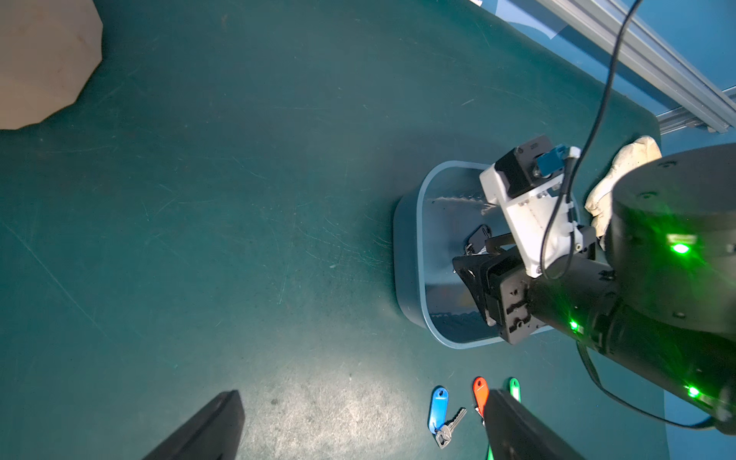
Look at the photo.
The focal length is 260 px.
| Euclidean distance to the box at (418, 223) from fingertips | 5.8 inches |
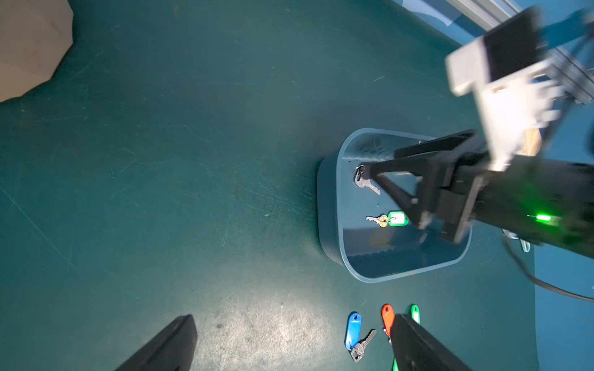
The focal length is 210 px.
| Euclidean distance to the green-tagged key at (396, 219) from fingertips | 11.3 inches |
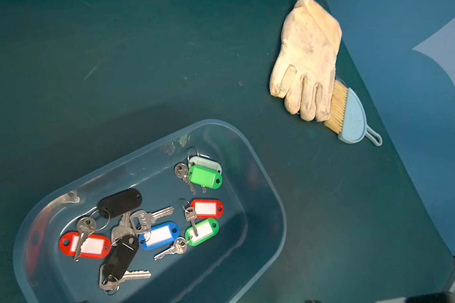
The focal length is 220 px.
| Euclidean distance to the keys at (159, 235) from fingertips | 6.6 inches |
